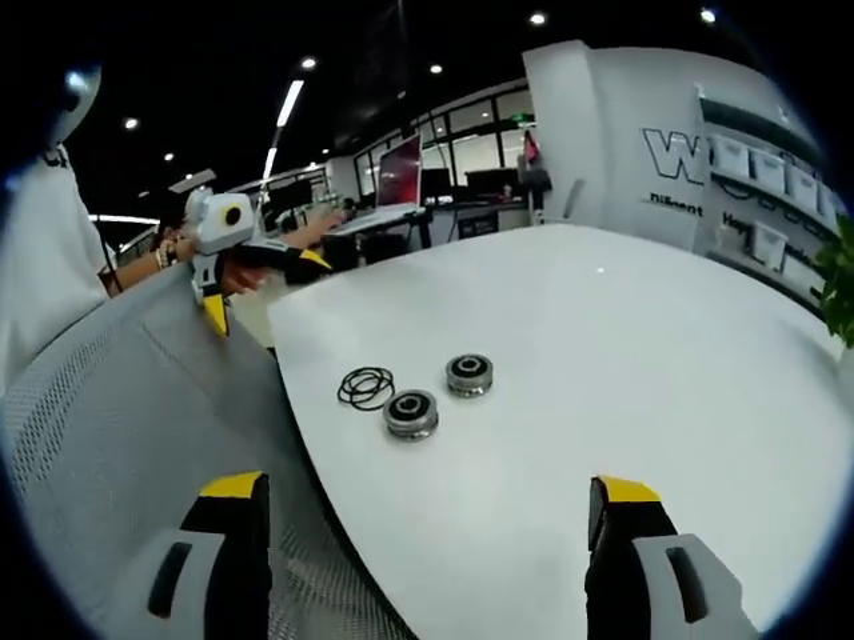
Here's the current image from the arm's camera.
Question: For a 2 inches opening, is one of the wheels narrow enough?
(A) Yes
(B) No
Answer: A

